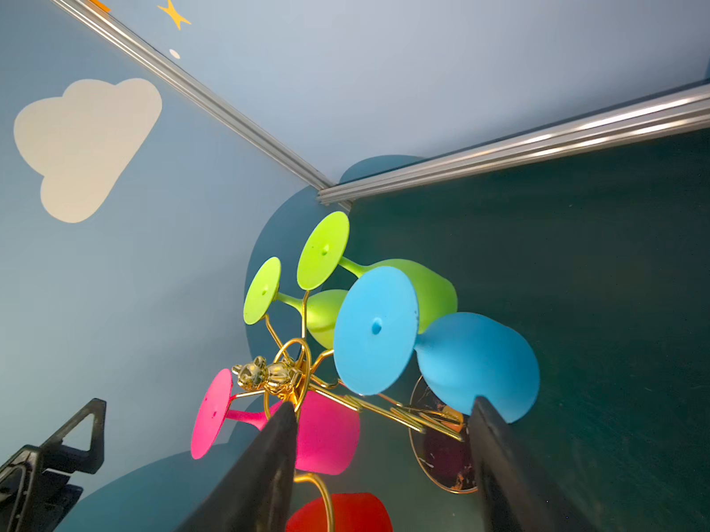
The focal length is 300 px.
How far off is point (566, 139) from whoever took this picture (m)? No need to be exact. 0.38
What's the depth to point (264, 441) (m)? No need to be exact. 0.08
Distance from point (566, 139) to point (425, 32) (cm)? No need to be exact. 24
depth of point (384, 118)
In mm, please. 546
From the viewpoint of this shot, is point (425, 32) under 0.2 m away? no
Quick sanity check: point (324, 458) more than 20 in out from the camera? no
